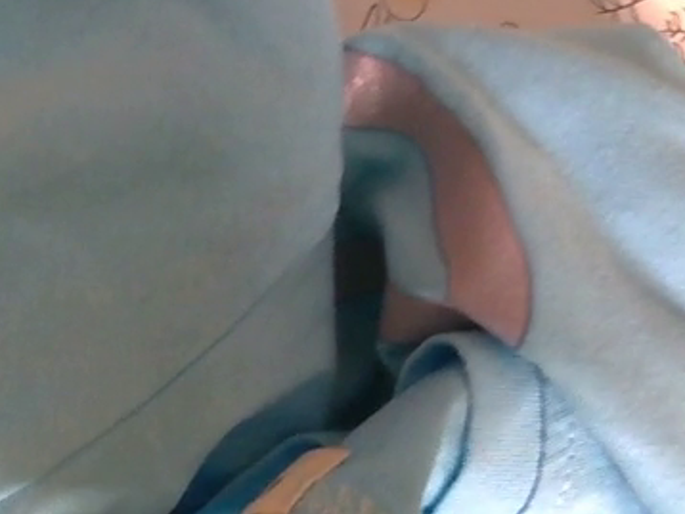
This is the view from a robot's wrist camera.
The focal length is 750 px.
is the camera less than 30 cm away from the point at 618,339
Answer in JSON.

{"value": true}

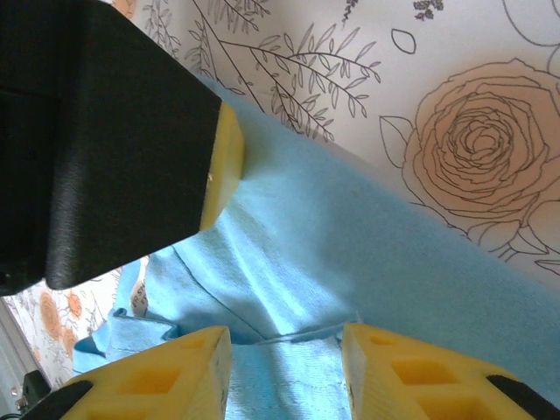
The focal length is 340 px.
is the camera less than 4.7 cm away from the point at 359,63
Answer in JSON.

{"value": false}

